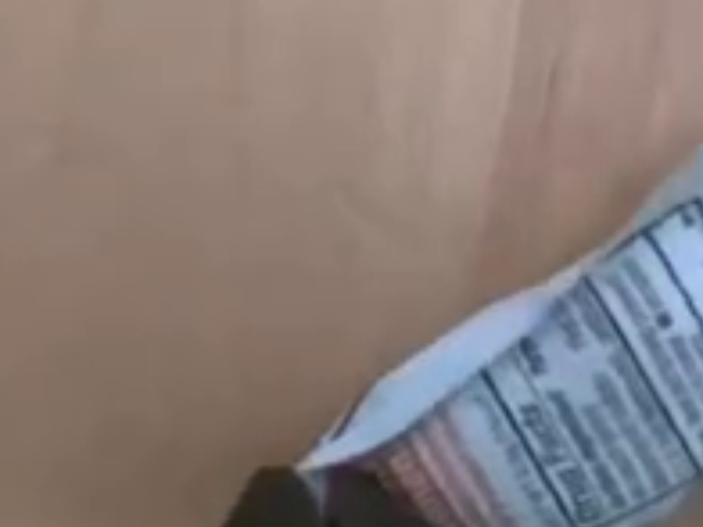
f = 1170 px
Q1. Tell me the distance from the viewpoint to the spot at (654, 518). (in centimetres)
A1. 10.8 cm.

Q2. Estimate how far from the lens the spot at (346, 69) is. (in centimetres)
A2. 10.1 cm.

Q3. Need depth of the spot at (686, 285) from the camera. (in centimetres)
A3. 10.4 cm.

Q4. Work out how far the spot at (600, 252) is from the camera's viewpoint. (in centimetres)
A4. 10.4 cm.

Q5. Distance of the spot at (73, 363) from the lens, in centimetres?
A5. 10.2 cm.

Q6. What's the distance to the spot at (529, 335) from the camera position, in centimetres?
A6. 10.4 cm.

